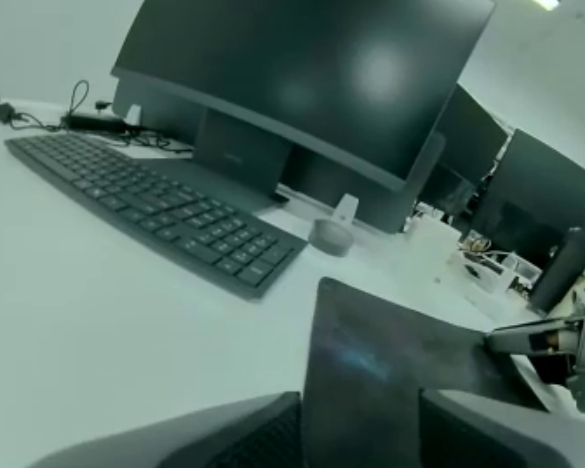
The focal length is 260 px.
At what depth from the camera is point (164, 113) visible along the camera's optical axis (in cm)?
61.2

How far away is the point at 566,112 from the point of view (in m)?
1.981

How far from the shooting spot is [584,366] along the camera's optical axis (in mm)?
128

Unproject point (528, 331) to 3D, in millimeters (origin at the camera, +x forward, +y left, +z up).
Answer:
(193, -246, -102)

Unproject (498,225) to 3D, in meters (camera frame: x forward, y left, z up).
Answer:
(0.638, -0.617, 0.041)

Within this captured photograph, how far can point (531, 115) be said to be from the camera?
2191 millimetres

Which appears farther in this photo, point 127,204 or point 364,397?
point 127,204

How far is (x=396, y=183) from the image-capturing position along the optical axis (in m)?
0.323

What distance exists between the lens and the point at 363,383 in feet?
0.490

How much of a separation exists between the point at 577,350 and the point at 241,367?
31.7 centimetres

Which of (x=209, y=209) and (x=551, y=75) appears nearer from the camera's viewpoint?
(x=209, y=209)

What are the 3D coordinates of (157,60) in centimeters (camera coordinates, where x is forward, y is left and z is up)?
(38.7, 22.8, 27.7)

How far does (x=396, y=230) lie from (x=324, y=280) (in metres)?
0.323

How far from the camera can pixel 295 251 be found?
27.3cm

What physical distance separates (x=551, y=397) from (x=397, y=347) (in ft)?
0.764

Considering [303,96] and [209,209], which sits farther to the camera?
[303,96]

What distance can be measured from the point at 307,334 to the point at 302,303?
39 mm

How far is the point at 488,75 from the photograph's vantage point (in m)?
2.318

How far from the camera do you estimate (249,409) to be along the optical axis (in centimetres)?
8.4

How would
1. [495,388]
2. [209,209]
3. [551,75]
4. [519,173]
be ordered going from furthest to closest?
[551,75], [519,173], [209,209], [495,388]

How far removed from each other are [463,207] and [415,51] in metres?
0.685

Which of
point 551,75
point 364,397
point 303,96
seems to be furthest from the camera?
point 551,75

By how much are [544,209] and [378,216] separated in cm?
56.6
